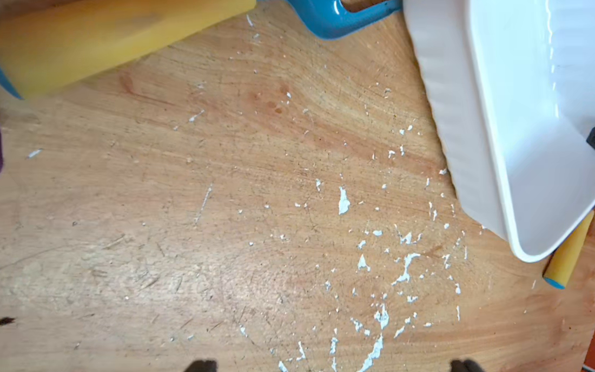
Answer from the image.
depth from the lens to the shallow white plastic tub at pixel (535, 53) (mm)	305
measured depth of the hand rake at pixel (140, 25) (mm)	148
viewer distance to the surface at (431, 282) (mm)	320
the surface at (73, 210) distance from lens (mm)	172
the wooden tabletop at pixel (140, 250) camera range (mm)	191
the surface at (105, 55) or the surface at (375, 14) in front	surface at (105, 55)
